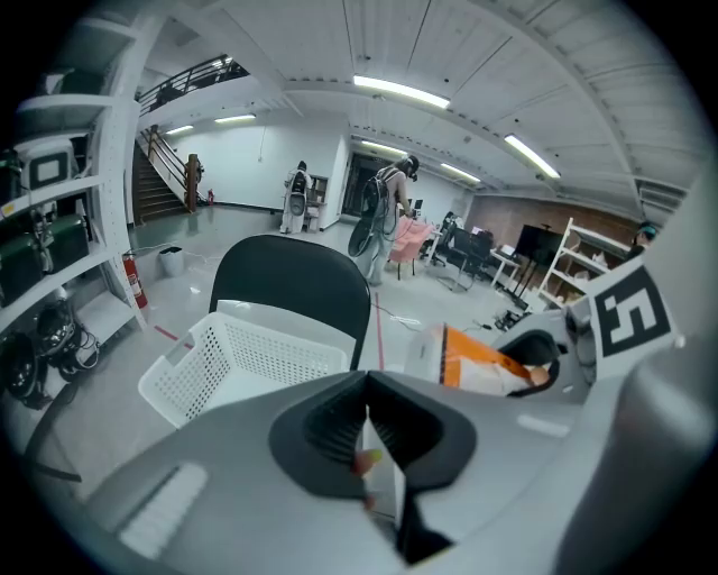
<question>Determine whether the surface at x=270, y=184 or the surface at x=233, y=398 is closer to the camera.</question>
<answer>surface at x=233, y=398</answer>
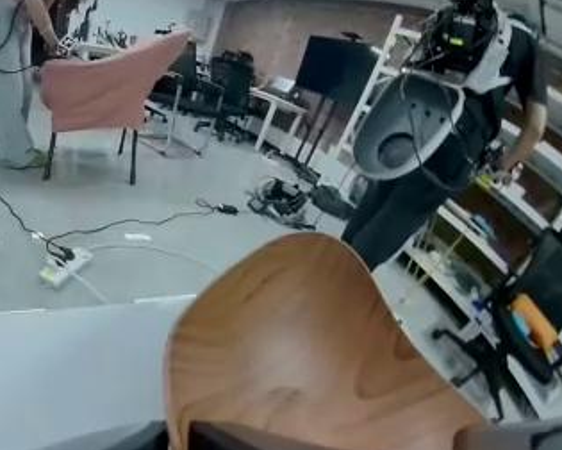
<question>Determine whether the surface at x=165, y=240 or the surface at x=220, y=81 is closer to the camera.</question>
<answer>surface at x=165, y=240</answer>
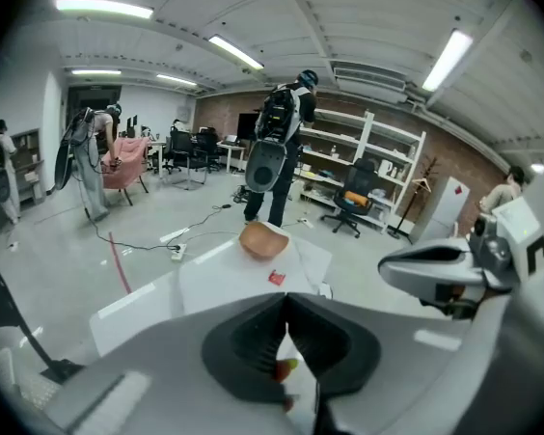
<question>Determine whether the surface at x=179, y=126 or the surface at x=323, y=225 is closer to the camera.</question>
<answer>surface at x=323, y=225</answer>
